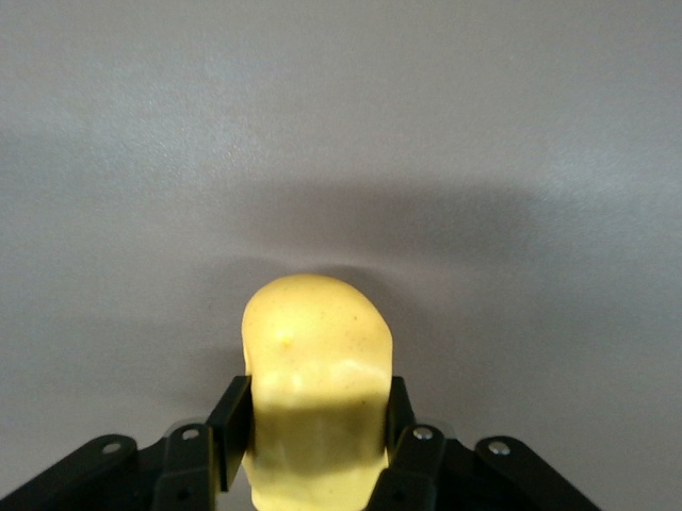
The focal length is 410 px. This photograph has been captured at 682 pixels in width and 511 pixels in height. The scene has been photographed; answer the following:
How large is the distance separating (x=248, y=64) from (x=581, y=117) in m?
0.14

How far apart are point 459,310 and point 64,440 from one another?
18.6 centimetres

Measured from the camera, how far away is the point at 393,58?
0.16 m

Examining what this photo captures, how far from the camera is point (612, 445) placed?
0.641ft

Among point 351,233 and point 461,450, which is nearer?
point 461,450

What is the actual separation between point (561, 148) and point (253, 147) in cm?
12.7

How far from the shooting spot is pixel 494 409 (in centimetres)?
19.0

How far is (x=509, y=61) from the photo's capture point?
16.4 cm

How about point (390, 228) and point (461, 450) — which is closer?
point (461, 450)

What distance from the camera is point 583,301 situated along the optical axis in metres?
0.18

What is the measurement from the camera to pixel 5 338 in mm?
174

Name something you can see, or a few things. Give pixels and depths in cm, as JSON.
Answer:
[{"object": "small oblong yellow-orange potato", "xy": [314, 388], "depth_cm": 13.7}]

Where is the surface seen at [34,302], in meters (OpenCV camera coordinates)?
(-0.130, 0.018, 0.172)

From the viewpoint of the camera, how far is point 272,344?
141mm

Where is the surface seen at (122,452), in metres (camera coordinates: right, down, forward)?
(-0.057, 0.049, 0.105)

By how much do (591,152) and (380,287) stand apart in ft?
0.34

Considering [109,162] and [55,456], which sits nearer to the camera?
[109,162]

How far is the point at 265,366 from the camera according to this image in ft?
0.47
